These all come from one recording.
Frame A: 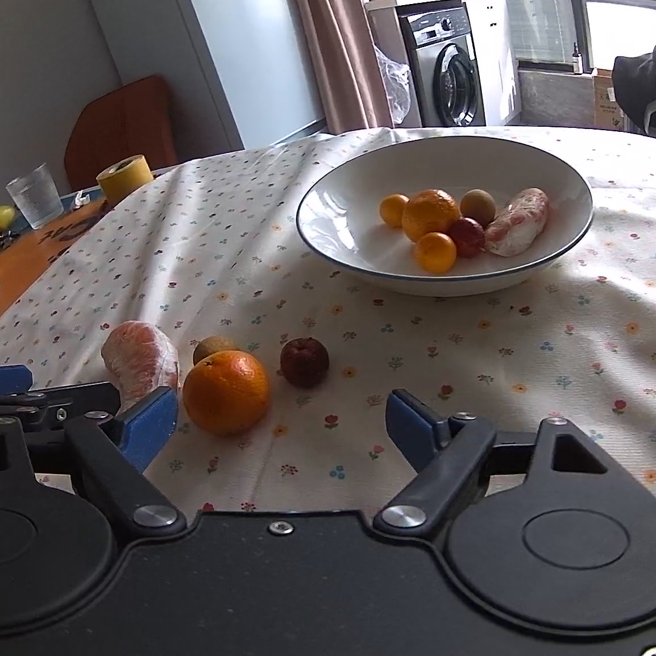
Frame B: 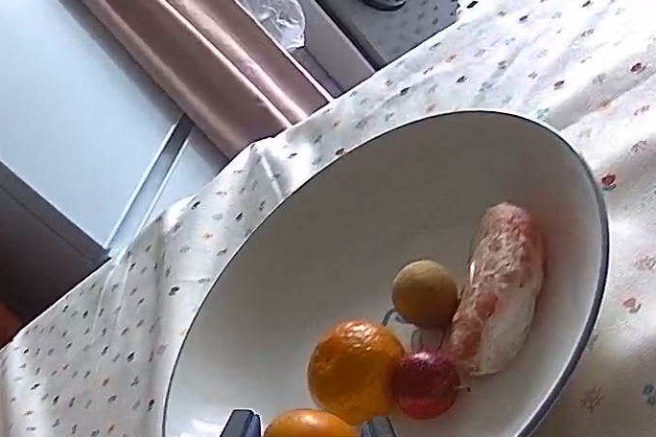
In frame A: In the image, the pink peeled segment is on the left.
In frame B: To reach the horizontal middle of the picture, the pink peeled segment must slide left.
